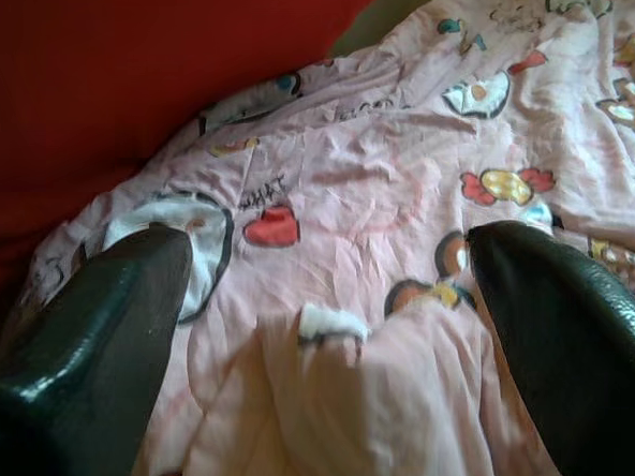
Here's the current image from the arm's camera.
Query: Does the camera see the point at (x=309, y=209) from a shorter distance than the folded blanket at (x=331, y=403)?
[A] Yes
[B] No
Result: [B]
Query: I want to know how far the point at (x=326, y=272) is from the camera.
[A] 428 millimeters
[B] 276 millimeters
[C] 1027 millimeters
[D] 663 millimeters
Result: [A]
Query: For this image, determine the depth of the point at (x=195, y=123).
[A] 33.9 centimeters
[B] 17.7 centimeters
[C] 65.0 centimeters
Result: [C]
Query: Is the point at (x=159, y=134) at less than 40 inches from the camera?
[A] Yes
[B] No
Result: [A]
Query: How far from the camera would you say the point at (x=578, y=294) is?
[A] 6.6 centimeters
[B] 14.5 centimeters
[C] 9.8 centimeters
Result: [A]
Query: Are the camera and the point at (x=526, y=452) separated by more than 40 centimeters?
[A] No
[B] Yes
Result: [A]
